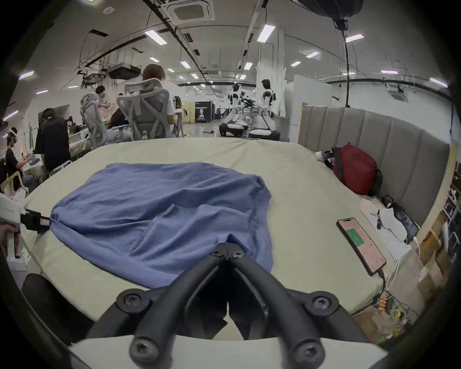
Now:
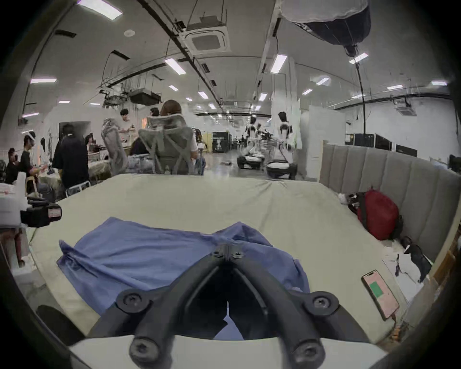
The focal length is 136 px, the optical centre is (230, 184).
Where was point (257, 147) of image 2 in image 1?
[240, 115]
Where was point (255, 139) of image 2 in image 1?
[238, 107]
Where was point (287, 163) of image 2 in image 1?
[270, 131]
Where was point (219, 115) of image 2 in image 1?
[202, 85]
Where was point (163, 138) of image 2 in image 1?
[139, 102]
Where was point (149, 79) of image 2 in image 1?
[129, 52]
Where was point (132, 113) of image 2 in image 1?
[111, 89]
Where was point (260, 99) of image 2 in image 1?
[245, 68]
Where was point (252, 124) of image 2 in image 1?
[235, 91]
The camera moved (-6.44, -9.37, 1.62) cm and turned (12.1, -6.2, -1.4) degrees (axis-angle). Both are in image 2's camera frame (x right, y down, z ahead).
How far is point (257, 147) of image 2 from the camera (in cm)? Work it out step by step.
Same point in image 1: (240, 115)
Lens distortion: too large to triangulate
Estimated depth ≈ 393.7 cm
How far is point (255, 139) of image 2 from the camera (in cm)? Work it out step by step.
Same point in image 1: (238, 107)
Lens distortion: too large to triangulate
Estimated depth ≈ 349.5 cm
